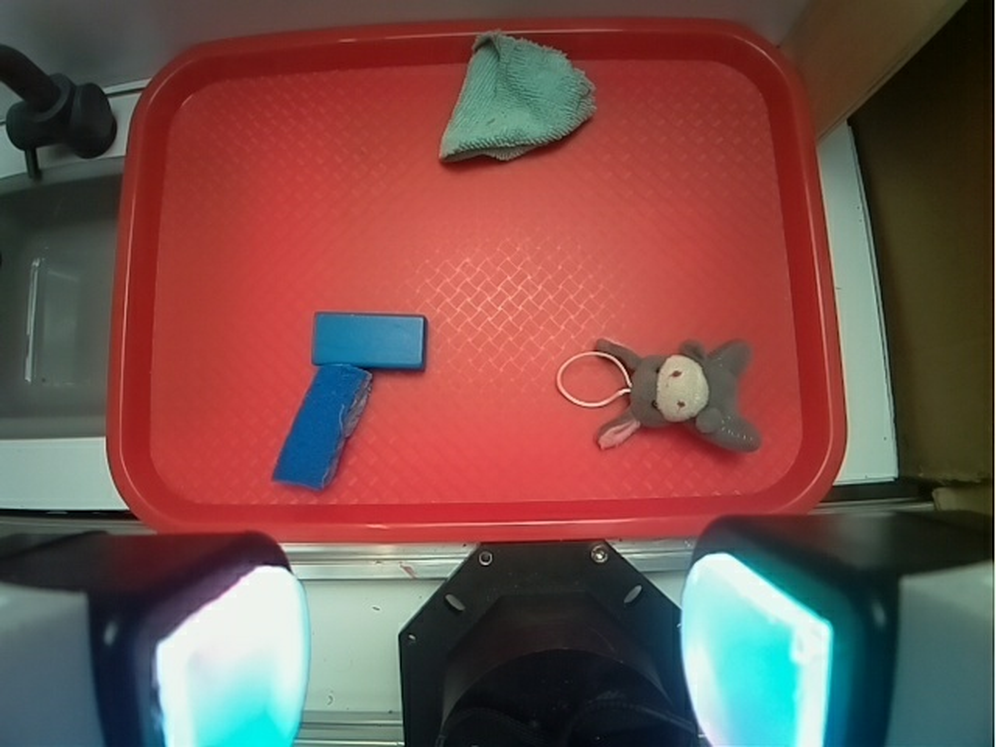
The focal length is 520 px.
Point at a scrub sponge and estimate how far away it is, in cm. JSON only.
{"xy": [324, 425], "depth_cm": 28.2}
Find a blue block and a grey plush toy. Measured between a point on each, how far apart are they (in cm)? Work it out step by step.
Blue block: pixel (371, 341), depth ≈ 29.2 cm
Grey plush toy: pixel (683, 392), depth ≈ 26.8 cm
Gap across the image ≈ 17.1 cm
Depth gap = 29.2 − 26.8 = 2.4 cm
Straight-line distance = √(gap across the image² + depth gap²) = √(17.1² + 2.4²) = 17.3 cm
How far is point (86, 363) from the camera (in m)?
0.324
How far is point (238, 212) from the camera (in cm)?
31.2
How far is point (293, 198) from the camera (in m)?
0.312
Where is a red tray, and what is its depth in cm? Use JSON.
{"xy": [171, 282], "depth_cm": 30.9}
